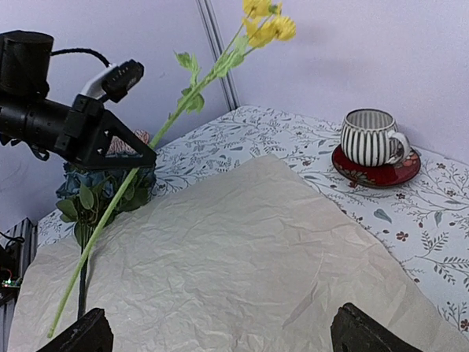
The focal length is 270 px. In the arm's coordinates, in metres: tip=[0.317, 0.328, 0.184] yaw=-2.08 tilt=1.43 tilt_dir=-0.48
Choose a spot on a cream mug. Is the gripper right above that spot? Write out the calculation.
Cream mug: pixel (371, 139)
Going straight down, the gripper lands: below the image
Offset right in the image ≈ 0.212 m
Offset up in the image ≈ 0.283 m
Image right, in the arm's axes = (cos(yaw), sin(yaw)) = (cos(-2.08), sin(-2.08)) = (-0.487, -0.873)
Image up, in the arm's axes = (-sin(yaw), cos(yaw)) = (0.873, -0.487)
Move = offset right × image right + offset up × image up = 0.212 × (-0.487, -0.873) + 0.283 × (0.873, -0.487) = (0.144, -0.323) m
Target = tip + move = (0.317, 0.328) + (0.144, -0.323) = (0.461, 0.005) m
Distance to move = √(0.144² + (-0.323)²) = 0.354 m
Lined up (within 0.02 m)? 0.354 ≥ 0.02, so no
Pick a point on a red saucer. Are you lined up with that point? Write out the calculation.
Red saucer: pixel (384, 176)
Going straight down, the gripper lands: below the image
Offset right in the image ≈ 0.228 m
Offset up in the image ≈ 0.265 m
Image right, in the arm's axes = (cos(yaw), sin(yaw)) = (cos(-2.08), sin(-2.08)) = (-0.487, -0.873)
Image up, in the arm's axes = (-sin(yaw), cos(yaw)) = (0.873, -0.487)
Move = offset right × image right + offset up × image up = 0.228 × (-0.487, -0.873) + 0.265 × (0.873, -0.487) = (0.120, -0.328) m
Target = tip + move = (0.317, 0.328) + (0.120, -0.328) = (0.437, 0.000) m
Distance to move = √(0.120² + (-0.328)²) = 0.349 m
Lined up (within 0.02 m)? 0.349 ≥ 0.02, so no
